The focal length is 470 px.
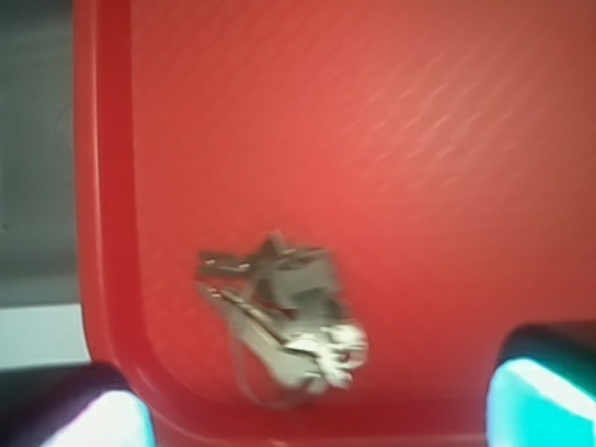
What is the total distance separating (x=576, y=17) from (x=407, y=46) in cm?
7.3

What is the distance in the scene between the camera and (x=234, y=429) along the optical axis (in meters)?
0.187

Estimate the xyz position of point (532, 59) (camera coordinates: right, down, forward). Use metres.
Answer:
(0.097, -0.069, 0.189)

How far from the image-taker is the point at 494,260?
186 millimetres

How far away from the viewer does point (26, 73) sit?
232 mm

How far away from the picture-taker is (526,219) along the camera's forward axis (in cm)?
18.5

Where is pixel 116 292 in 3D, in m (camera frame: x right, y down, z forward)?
(-0.076, 0.029, 0.200)

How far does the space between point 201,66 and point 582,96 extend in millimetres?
163

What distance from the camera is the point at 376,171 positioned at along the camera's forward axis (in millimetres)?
196

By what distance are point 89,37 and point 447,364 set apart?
20.2 cm

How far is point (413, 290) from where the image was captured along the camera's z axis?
0.191 meters

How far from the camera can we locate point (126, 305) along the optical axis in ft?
0.667

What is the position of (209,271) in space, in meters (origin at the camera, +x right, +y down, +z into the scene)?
(-0.038, 0.021, 0.206)

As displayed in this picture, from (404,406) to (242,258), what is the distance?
0.298ft

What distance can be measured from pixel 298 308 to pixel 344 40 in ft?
0.379

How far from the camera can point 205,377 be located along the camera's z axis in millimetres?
203

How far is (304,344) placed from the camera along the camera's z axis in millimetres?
195

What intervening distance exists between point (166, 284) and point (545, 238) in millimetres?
160
